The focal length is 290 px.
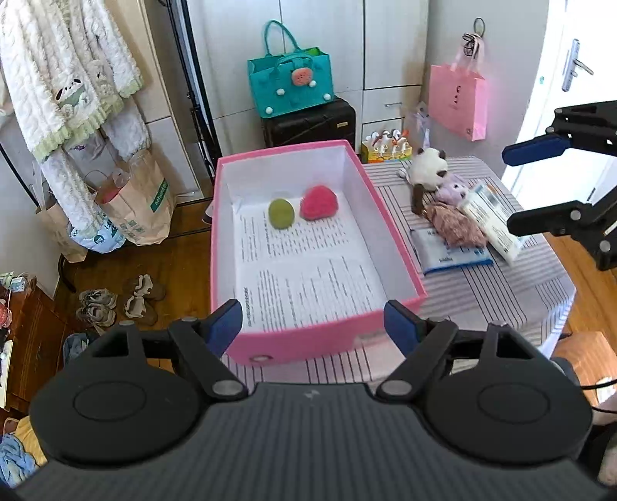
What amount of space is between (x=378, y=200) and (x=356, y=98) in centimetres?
106.5

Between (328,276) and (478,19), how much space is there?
3.715 ft

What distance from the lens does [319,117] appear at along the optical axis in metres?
1.003

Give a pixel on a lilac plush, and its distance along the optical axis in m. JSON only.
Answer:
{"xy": [453, 190], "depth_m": 0.454}

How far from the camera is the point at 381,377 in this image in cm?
30.4

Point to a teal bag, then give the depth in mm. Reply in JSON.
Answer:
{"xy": [289, 86], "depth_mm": 911}

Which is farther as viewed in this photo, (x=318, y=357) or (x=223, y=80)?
(x=223, y=80)

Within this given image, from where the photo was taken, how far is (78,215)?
2.298 feet

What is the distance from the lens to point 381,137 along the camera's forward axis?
4.616ft

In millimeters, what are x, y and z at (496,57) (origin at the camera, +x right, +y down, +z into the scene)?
(678, -658, 728)

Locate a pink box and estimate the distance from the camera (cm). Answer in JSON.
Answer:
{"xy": [328, 339], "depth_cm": 27.5}

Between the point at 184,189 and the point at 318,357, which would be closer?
the point at 318,357

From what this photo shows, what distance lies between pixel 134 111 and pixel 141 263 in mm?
721

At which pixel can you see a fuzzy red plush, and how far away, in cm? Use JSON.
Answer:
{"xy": [318, 203], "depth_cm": 44.9}

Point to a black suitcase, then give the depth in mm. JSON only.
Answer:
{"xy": [309, 123], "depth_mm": 1000}

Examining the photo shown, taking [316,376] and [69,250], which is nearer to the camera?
[316,376]

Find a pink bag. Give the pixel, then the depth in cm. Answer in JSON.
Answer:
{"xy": [457, 102], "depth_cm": 95.6}

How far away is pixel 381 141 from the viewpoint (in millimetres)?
1393

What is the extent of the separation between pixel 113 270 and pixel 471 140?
1.738 metres

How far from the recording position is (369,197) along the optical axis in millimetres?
370

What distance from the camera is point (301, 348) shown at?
0.281 m

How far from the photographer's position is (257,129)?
118.6 centimetres

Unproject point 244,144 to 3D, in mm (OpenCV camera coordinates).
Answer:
(-295, -415, 1217)
